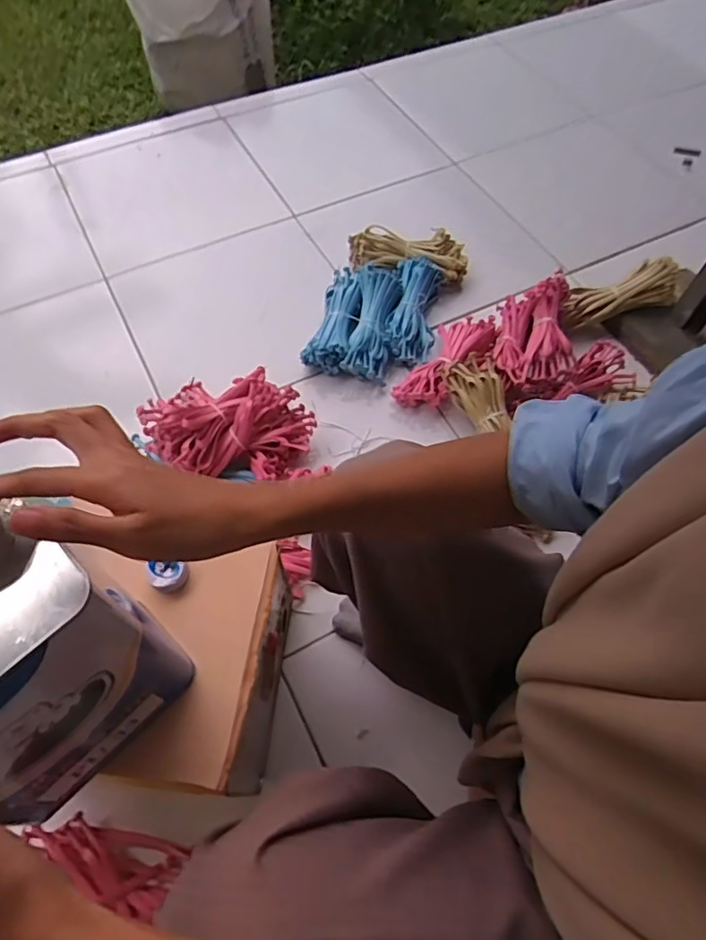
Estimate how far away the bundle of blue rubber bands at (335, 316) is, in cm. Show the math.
Endpoints: (351, 270), (318, 371)
Real size ≈ 18.5 cm
Size in the image = √((351 − 318)² + (371 − 270)²) = 106 px
Focal length ≈ 570 px
Distance = focal length × real size / size in the image = 570 × 18.5 / 106 = 99.5 cm
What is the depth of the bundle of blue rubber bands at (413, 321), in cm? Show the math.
Endpoints: (422, 257), (405, 366)
Real size ≈ 19.4 cm
Size in the image = √((422 − 405)² + (366 − 257)²) = 110 px
Distance = focal length × real size / size in the image = 570 × 19.4 / 110 = 100.5 cm
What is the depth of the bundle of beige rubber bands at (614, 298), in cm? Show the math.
Endpoints: (561, 310), (681, 277)
Real size ≈ 21.2 cm
Size in the image = √((681 − 561)² + (310 − 277)²) = 124 px
Distance = focal length × real size / size in the image = 570 × 21.2 / 124 = 97.5 cm
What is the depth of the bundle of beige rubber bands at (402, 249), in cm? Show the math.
Endpoints: (348, 241), (468, 261)
Real size ≈ 22.9 cm
Size in the image = √((468 − 348)² + (261 − 241)²) = 122 px
Distance = focal length × real size / size in the image = 570 × 22.9 / 122 = 107.0 cm
